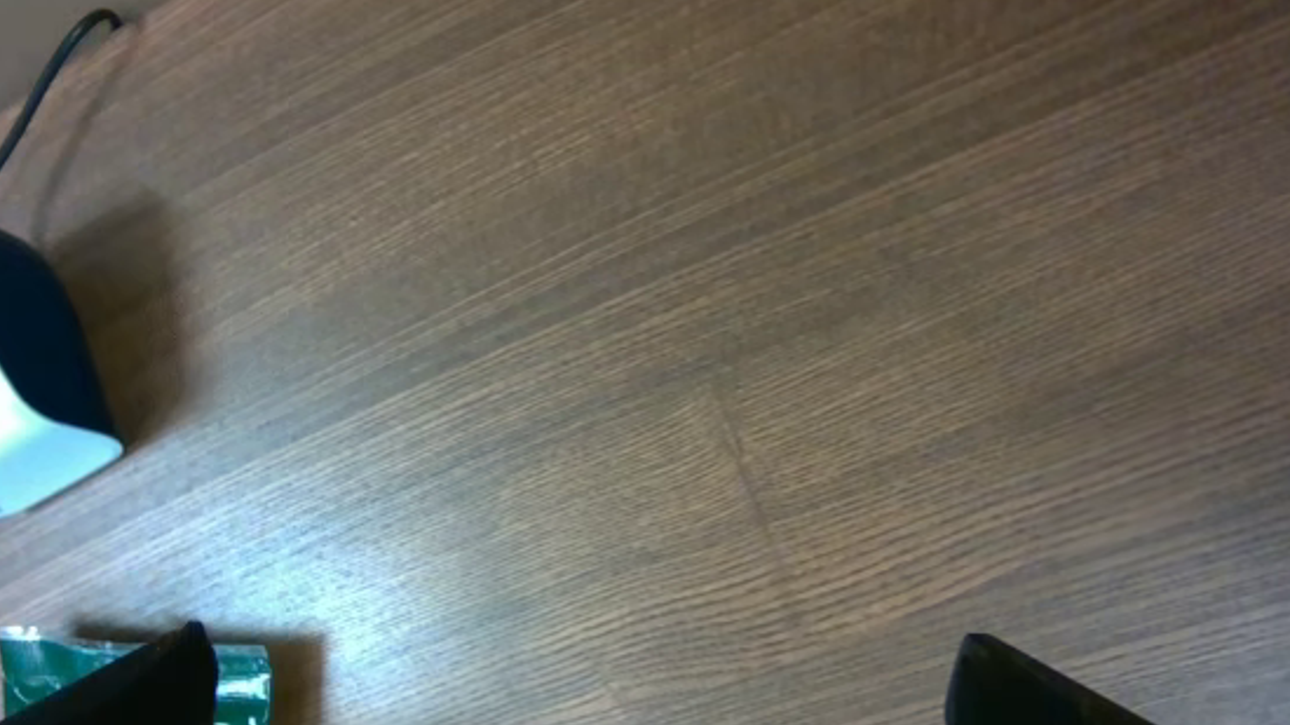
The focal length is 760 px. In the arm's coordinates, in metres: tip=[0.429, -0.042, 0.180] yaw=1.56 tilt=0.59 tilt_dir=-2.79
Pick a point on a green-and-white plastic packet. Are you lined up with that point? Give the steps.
Green-and-white plastic packet: at (43, 660)
Going straight down, the gripper lands at: (703, 546)
Offset right in the image ≈ -0.283 m
Offset up in the image ≈ -0.055 m
Image right, in the arm's axes = (cos(yaw), sin(yaw)) = (cos(1.56), sin(1.56)) = (0.011, 1.000)
Image up, in the arm's axes = (-sin(yaw), cos(yaw)) = (-1.000, 0.011)
Move = offset right · image right + offset up · image up = -0.283 · (0.011, 1.000) + (-0.055) · (-1.000, 0.011) = (0.052, -0.284) m
Goal = tip + move = (0.429, -0.042) + (0.052, -0.284) = (0.481, -0.326) m
Length of the move = √(0.052² + (-0.284)²) = 0.289 m
Lined up (within 0.02 m)? 0.289 ≥ 0.02, so no
